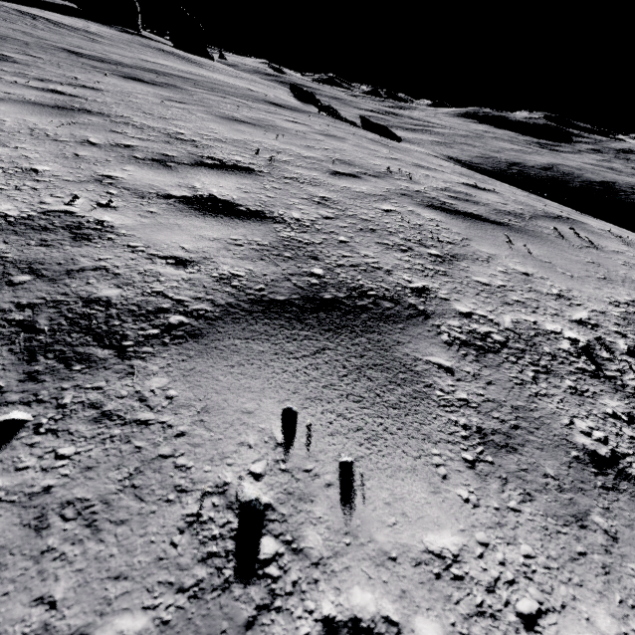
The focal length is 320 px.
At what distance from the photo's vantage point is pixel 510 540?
71cm

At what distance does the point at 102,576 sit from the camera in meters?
0.53

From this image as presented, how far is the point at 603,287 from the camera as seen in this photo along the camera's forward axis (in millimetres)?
2220

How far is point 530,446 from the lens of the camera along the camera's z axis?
944 mm

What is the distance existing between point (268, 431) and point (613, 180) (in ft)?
354

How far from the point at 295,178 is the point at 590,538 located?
2.98 meters

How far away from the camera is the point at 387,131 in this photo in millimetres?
12640

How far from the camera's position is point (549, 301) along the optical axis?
184 cm

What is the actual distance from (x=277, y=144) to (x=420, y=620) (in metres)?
4.64

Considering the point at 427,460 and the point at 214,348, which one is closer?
the point at 427,460

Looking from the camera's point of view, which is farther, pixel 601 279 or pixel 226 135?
pixel 226 135

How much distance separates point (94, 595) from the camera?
514 mm

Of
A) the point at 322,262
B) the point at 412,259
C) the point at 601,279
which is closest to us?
the point at 322,262

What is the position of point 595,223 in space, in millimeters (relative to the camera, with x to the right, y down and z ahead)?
(4243, -1433, 4854)

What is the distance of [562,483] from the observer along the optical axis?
0.86m

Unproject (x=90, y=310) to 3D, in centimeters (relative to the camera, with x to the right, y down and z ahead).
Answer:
(-74, -2, 104)

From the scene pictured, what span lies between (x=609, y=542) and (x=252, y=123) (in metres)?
6.12

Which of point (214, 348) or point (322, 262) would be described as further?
point (322, 262)

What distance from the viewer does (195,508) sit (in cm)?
64

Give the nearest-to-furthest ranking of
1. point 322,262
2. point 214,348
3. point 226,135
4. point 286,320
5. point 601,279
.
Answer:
1. point 214,348
2. point 286,320
3. point 322,262
4. point 601,279
5. point 226,135

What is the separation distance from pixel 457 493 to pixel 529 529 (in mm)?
170

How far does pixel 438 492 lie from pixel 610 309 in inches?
76.1

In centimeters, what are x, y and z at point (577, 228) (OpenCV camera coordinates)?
(303, -104, 370)
